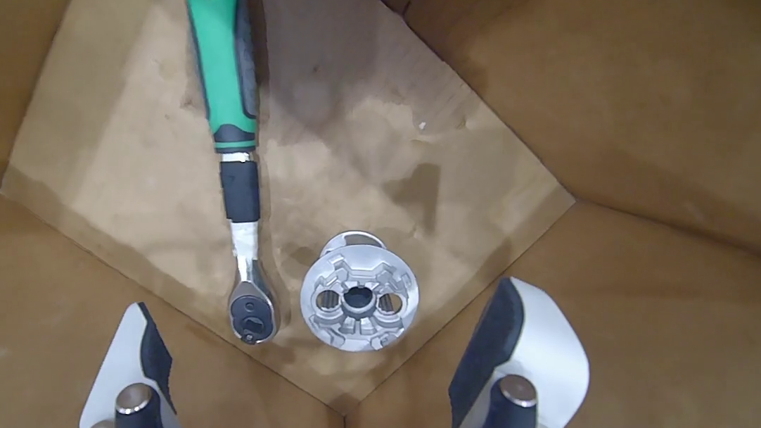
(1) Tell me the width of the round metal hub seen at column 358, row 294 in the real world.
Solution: 5.7 cm.
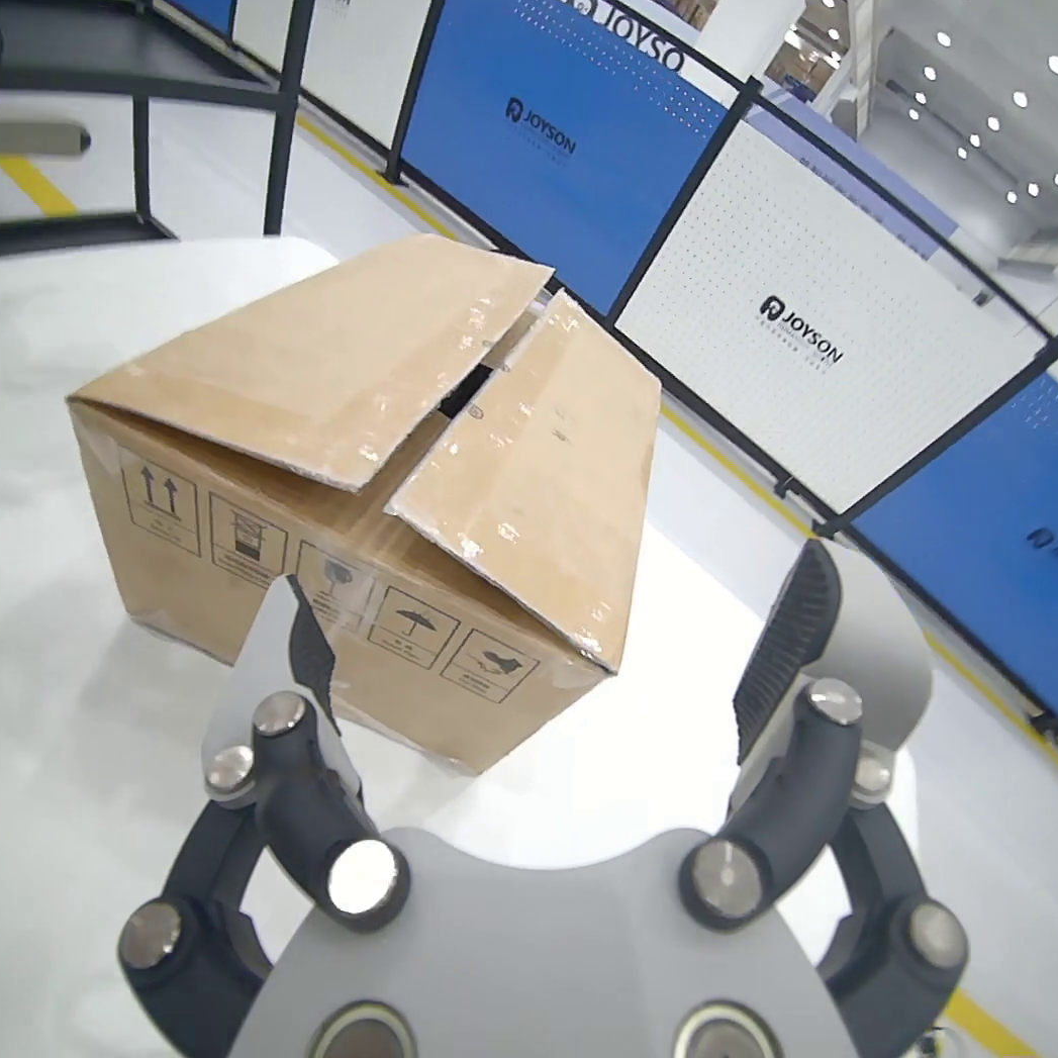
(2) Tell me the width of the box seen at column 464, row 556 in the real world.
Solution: 34.7 cm.
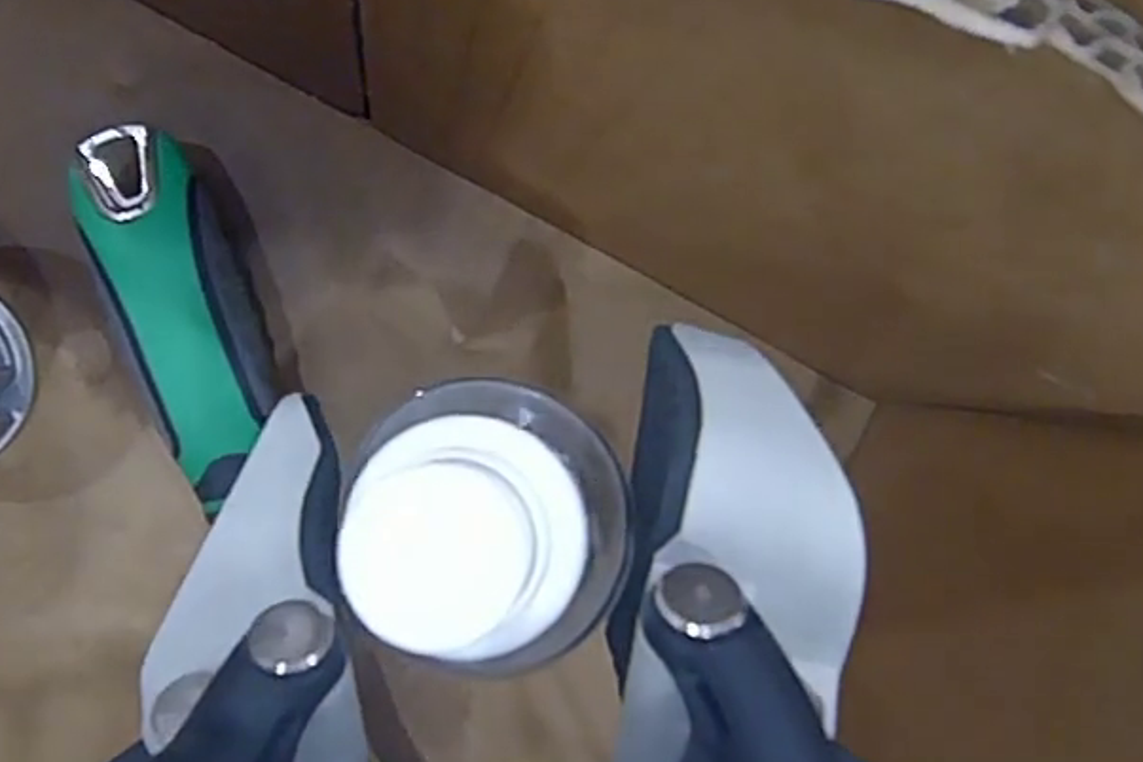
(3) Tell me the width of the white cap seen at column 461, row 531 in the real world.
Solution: 2.6 cm.
